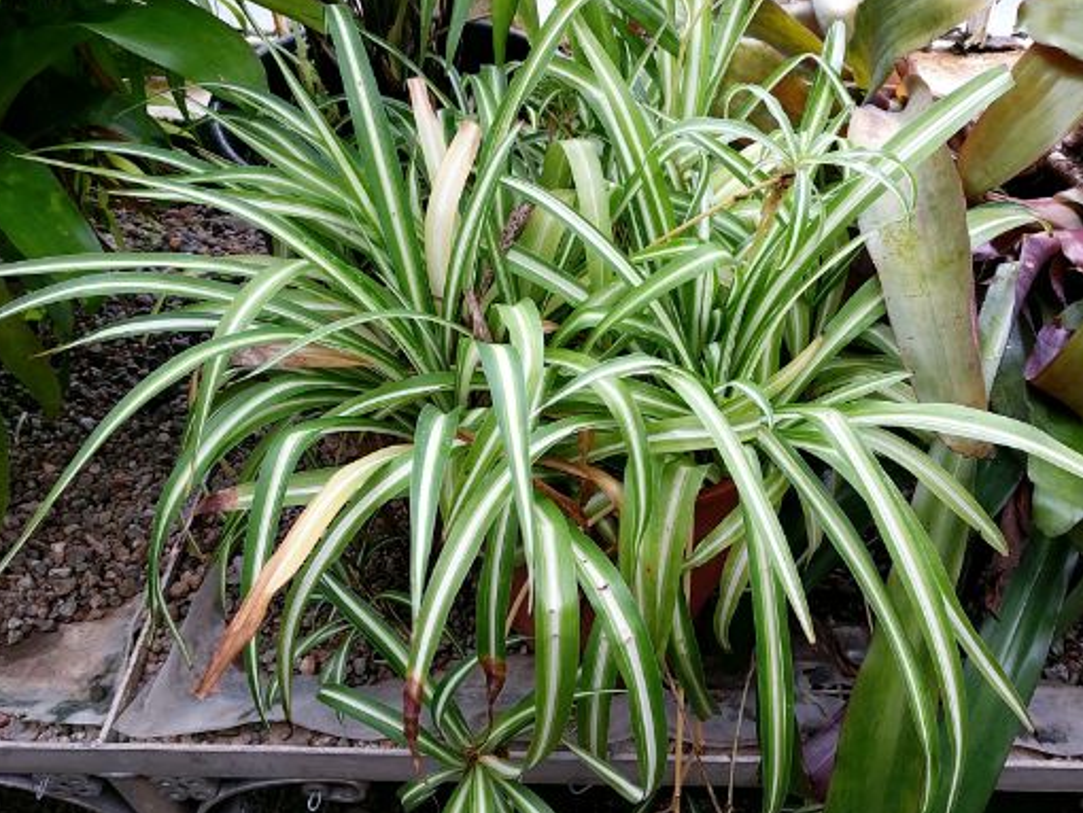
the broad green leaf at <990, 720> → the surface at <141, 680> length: 19.9 inches
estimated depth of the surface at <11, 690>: 35.5 inches
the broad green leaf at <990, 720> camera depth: 31.7 inches
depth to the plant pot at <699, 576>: 33.0 inches
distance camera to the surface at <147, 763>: 34.4 inches
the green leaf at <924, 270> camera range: 30.1 inches
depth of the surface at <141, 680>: 35.4 inches
